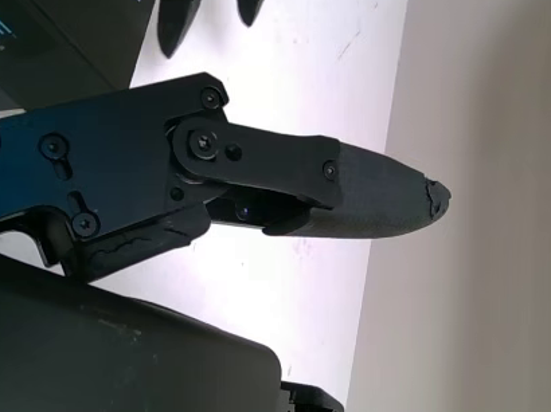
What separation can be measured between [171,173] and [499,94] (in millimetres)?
839

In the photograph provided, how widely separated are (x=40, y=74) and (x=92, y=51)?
0.76 inches

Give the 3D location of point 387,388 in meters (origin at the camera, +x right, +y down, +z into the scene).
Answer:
(0.160, 0.262, 0.762)

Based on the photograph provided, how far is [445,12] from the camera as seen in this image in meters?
0.902

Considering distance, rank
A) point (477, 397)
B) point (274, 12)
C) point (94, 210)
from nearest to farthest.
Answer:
point (94, 210)
point (274, 12)
point (477, 397)

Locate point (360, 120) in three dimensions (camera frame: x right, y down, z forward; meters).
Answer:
(0.090, -0.092, 0.576)

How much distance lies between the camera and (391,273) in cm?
80.8

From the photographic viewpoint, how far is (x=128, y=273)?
0.292 m

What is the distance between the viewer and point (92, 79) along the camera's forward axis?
0.185 m

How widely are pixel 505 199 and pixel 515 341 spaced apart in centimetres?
20.0

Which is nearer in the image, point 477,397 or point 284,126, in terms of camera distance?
point 284,126

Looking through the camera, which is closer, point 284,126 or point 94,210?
point 94,210

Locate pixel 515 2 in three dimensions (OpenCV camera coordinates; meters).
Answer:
(0.377, -0.322, 0.864)

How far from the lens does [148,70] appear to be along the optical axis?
0.284m

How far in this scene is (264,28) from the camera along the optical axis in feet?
1.273

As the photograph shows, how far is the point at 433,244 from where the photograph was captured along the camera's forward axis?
0.799 meters

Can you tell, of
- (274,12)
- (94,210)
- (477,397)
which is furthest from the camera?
(477,397)

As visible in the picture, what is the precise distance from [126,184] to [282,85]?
0.349 metres

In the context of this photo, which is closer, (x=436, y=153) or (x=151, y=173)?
(x=151, y=173)

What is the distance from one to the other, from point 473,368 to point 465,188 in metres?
0.258

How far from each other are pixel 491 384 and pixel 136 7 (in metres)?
0.693

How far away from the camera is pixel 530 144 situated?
0.790 metres

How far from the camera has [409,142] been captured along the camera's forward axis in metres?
0.859
